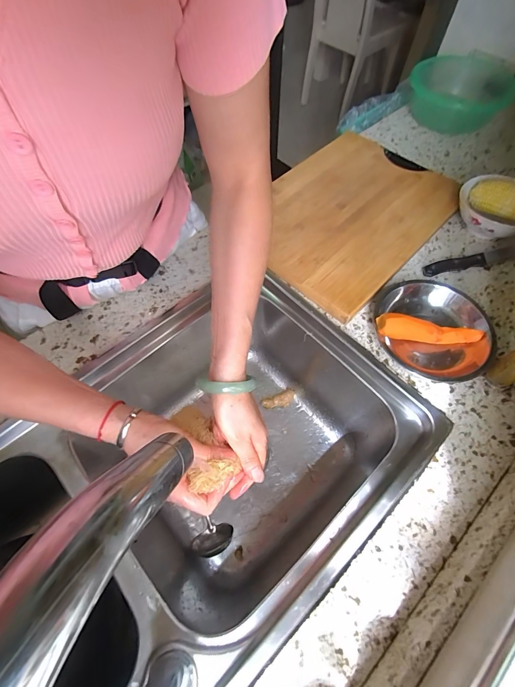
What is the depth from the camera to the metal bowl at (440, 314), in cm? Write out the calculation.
Opposite edges: (376, 330), (494, 331)
True span across the line of sight: about 17.2 cm
Apparent span = sqrt((494 - 376)^2 + (331 - 330)^2) = 118 px
Focal length: about 320 px
Distance from the camera = focal length * true span / apparent span = 320 * 17.2 / 118 = 46.6 cm
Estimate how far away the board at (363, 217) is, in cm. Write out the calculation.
Opposite edges: (436, 173), (310, 301)
True span across the line of sight: about 33.0 cm
Apparent span = sqrt((436 - 310)^2 + (301 - 173)^2) = 180 px
Distance from the camera = focal length * true span / apparent span = 320 * 33.0 / 180 = 58.7 cm
